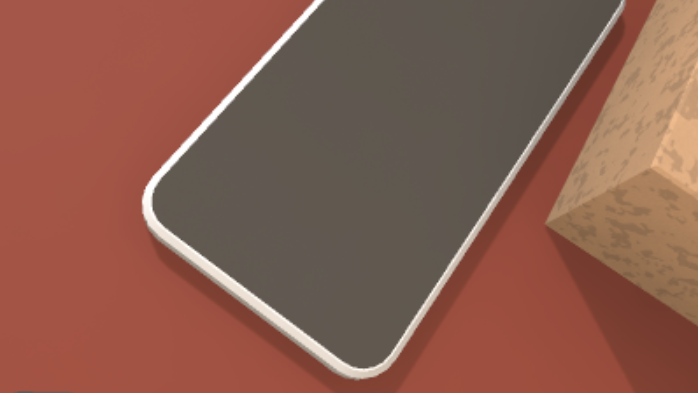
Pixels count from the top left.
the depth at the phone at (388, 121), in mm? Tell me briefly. Somewhere near 191 millimetres.
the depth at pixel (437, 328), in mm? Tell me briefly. Somewhere near 187 millimetres.
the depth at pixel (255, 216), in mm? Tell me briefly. Somewhere near 176 millimetres.
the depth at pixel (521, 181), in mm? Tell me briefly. Somewhere near 204 millimetres.
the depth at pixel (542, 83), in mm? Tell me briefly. Somewhere near 205 millimetres.
